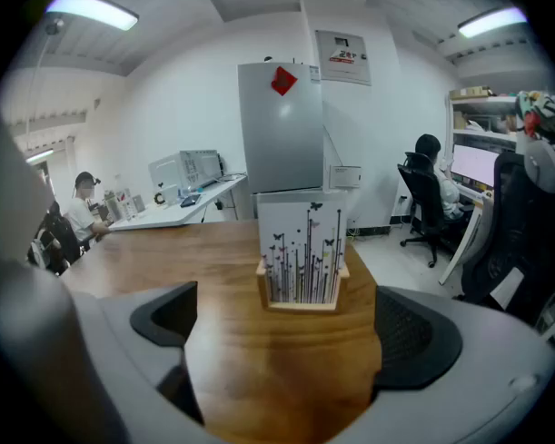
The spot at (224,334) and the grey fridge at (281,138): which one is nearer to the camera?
The spot at (224,334), by the look of it.

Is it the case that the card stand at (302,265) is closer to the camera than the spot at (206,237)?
yes

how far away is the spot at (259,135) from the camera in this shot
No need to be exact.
The camera is 77 cm from the spot at (259,135).

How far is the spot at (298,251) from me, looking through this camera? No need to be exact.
It's roughly 15 cm from the lens.

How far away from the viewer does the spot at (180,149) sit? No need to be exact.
Depth: 133 cm.

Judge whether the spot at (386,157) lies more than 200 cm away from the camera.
no

